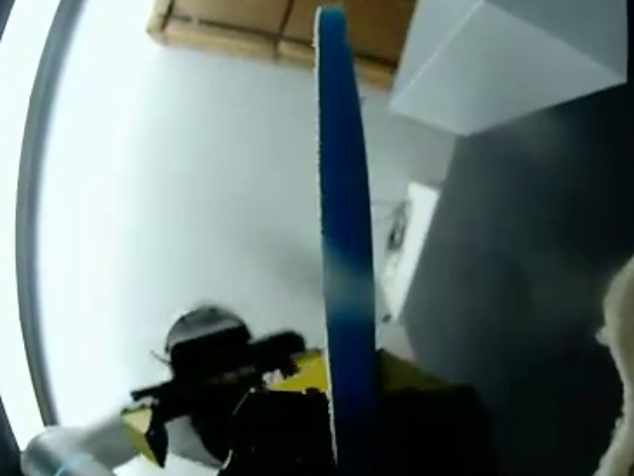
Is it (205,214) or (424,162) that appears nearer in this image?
(424,162)

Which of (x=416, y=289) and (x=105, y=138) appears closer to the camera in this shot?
(x=416, y=289)

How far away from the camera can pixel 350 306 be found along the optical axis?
7.3cm

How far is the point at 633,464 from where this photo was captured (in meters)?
0.10

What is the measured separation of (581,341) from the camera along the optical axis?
0.691ft

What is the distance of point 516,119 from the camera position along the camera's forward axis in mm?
388

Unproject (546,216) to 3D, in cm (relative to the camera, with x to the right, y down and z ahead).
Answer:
(21.4, -1.9, 29.7)

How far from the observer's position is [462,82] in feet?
1.15

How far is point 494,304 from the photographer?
1.179 feet

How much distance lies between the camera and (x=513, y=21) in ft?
0.66

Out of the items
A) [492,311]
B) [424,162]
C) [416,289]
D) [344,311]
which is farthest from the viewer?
[424,162]

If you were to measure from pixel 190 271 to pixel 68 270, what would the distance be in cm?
81.3

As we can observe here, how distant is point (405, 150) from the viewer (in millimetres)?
1419

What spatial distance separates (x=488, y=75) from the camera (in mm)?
307

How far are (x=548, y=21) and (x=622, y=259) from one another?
180mm

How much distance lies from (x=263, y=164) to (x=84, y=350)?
1.57 meters

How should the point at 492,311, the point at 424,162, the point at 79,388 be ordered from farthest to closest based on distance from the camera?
the point at 79,388 → the point at 424,162 → the point at 492,311

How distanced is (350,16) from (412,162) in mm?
632

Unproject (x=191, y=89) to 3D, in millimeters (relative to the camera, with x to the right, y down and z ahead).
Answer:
(-555, -628, 1436)

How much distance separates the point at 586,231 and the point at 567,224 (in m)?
0.03

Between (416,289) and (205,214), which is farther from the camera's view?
(205,214)

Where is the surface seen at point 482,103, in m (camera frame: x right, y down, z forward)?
(0.194, -0.161, 0.387)

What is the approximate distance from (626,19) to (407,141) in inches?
48.98
